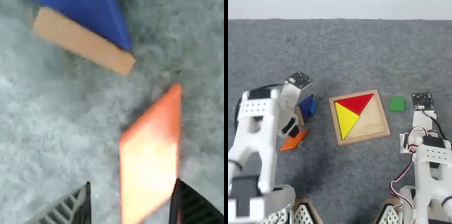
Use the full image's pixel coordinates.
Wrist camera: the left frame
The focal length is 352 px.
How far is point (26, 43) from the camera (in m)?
0.143
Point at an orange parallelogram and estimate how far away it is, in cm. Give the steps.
Position in the image: (151, 157)
Endpoints: (119, 158), (180, 158)
Size in pixels = 180 - 119 = 61 px
Physical size ~ 2.6 cm
Depth = focal length * physical size / size in pixels = 352 * 2.6 / 61 = 15.0 cm
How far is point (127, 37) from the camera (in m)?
0.134
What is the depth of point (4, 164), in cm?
16.2
